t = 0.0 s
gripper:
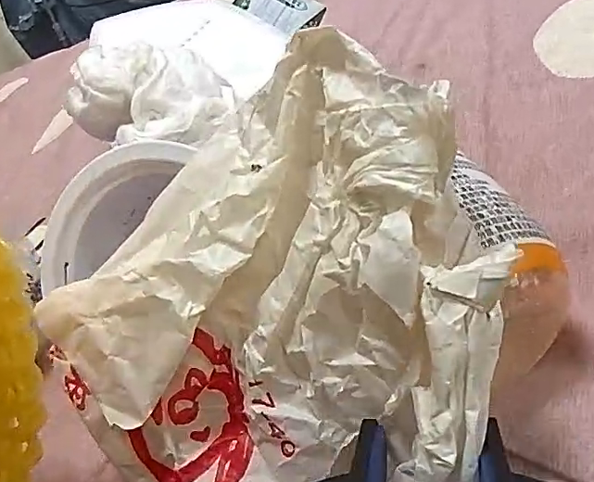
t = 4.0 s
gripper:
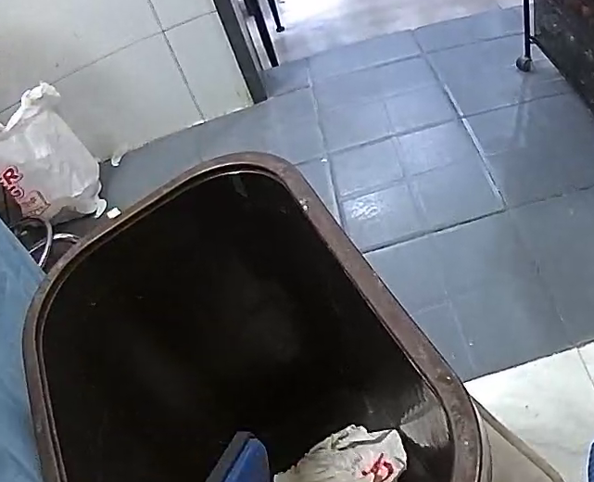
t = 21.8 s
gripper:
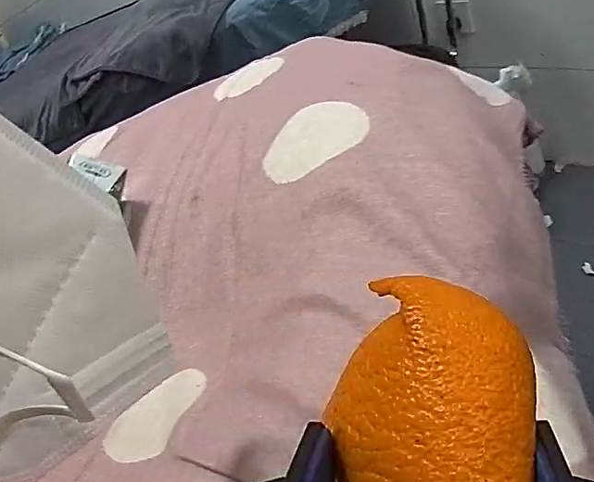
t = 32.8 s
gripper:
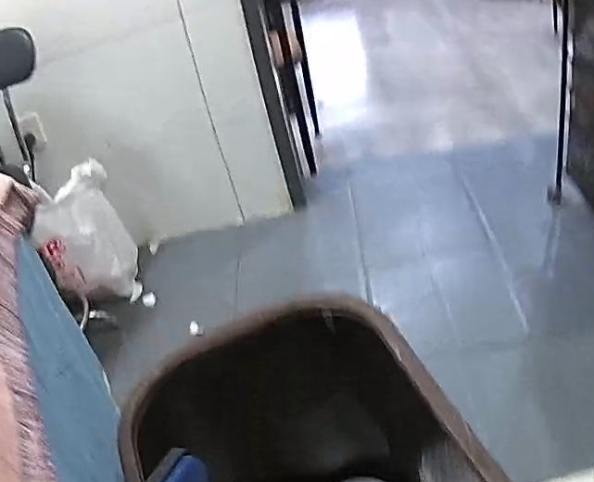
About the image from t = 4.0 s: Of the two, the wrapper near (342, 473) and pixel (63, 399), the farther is the wrapper near (342, 473).
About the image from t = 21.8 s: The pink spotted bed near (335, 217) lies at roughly 28.1 cm from the camera.
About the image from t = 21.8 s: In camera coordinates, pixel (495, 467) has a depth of 9.0 cm.
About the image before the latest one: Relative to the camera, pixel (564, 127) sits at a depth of 127.4 cm.
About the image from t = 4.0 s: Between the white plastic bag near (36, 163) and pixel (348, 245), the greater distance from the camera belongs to the white plastic bag near (36, 163).
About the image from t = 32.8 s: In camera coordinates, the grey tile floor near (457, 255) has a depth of 120.7 cm.
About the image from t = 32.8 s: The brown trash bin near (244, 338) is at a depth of 42.2 cm.
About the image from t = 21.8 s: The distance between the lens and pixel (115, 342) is 14.8 cm.
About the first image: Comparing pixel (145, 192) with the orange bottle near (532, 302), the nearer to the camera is the orange bottle near (532, 302).
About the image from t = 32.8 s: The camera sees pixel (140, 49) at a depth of 123.1 cm.
